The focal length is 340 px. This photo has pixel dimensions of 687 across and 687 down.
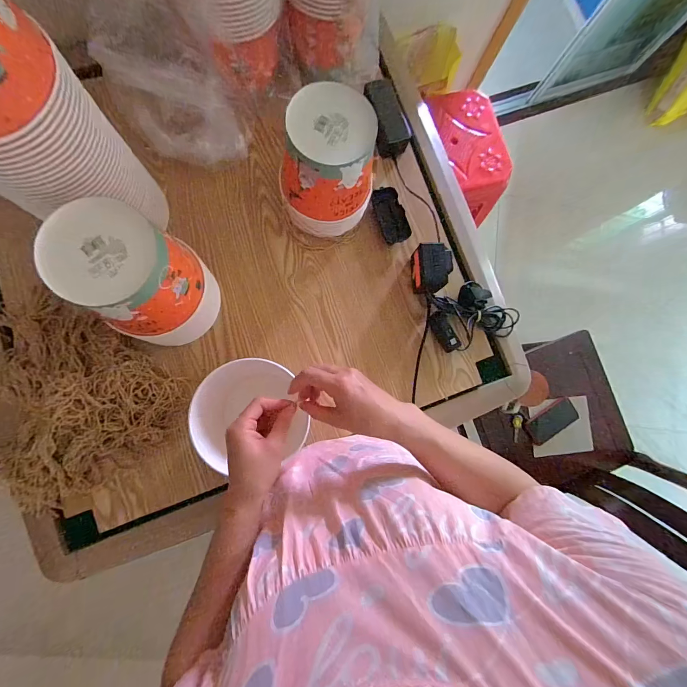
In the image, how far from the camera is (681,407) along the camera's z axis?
0.824 metres

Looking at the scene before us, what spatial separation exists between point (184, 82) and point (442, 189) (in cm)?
51.0

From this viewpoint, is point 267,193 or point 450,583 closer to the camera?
point 450,583

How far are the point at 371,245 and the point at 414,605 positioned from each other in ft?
1.827

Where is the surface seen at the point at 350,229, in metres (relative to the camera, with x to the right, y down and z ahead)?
(0.014, -0.218, 0.643)

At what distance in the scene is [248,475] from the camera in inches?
13.93

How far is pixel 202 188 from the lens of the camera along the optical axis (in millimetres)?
625

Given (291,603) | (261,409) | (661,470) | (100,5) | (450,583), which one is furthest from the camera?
(661,470)

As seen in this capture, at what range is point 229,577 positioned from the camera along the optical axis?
33.3cm

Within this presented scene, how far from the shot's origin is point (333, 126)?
18.92 inches

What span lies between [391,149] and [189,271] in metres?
0.451

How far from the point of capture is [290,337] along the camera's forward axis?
618 millimetres

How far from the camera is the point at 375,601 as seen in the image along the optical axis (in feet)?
0.828

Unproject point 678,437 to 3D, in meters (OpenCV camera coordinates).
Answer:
(0.879, 0.245, 0.883)

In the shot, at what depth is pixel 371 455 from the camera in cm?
45.4

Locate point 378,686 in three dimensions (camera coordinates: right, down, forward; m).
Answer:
(0.021, 0.208, 0.204)

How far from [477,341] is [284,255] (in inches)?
15.86

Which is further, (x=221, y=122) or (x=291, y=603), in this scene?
(x=221, y=122)

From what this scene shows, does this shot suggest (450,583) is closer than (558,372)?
Yes

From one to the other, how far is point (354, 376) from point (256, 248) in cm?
37.6

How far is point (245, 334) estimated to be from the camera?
0.604 metres

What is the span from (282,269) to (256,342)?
143mm

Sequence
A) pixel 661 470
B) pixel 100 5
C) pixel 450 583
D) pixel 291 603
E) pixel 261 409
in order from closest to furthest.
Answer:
pixel 450 583
pixel 291 603
pixel 261 409
pixel 100 5
pixel 661 470
